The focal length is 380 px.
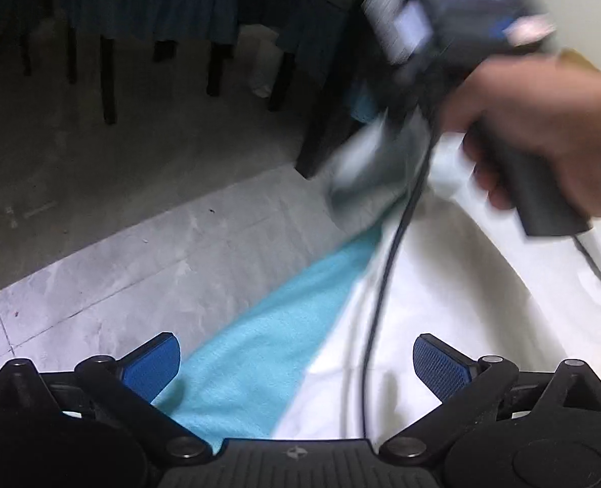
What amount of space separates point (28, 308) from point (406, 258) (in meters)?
0.62

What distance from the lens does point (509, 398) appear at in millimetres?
82

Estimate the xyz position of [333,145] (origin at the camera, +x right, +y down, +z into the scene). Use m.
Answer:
(0.083, -0.249, 0.936)

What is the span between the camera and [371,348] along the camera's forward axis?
0.710ft

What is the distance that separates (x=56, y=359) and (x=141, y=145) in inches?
22.29

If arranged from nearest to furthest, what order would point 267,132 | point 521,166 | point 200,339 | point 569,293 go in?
1. point 521,166
2. point 569,293
3. point 200,339
4. point 267,132

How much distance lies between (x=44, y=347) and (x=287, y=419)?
0.53m

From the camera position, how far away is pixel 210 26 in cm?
83.4

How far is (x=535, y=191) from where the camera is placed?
0.16m

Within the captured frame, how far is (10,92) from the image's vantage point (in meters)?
0.88

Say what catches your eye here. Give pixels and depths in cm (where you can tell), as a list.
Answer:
- white garment [470,314]: 25.3 cm
- black cable [384,278]
- turquoise cover [263,344]: 21.9 cm

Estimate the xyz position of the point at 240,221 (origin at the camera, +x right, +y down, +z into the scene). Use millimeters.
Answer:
(-129, -48, 801)

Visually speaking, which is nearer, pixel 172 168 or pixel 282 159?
pixel 172 168

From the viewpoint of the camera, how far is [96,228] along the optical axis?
26.90 inches

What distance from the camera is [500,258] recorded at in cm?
29.5

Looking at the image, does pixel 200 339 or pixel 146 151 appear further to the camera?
pixel 146 151

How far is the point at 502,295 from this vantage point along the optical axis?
26.8 centimetres

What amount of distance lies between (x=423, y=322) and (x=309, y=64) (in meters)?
0.75
